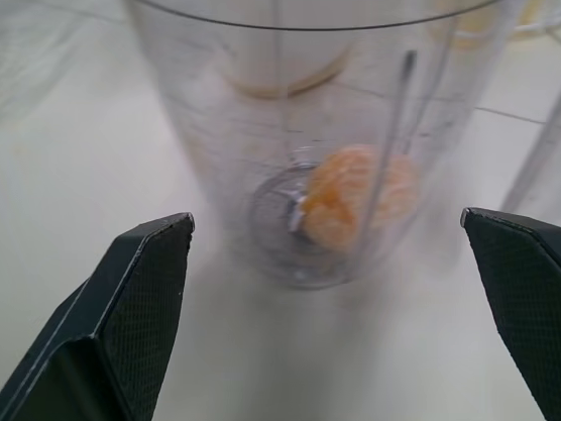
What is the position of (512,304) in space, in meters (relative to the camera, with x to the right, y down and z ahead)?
(0.048, 0.019, 0.082)

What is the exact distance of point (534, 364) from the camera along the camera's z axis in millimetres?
74

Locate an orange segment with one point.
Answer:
(354, 197)

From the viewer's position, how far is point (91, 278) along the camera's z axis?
0.217 feet

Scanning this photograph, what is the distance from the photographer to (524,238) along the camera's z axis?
0.251 ft

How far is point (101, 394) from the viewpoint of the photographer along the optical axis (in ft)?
0.200

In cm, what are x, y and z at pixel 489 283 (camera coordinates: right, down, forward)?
(4.8, 1.7, 9.2)

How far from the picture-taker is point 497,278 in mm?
88

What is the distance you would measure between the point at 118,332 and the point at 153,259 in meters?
0.017

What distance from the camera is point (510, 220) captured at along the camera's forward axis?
8.5 cm

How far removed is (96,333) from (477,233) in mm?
85

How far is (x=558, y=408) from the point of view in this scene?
6.8cm

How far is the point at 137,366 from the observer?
0.223ft

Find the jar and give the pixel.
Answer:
[197,112]
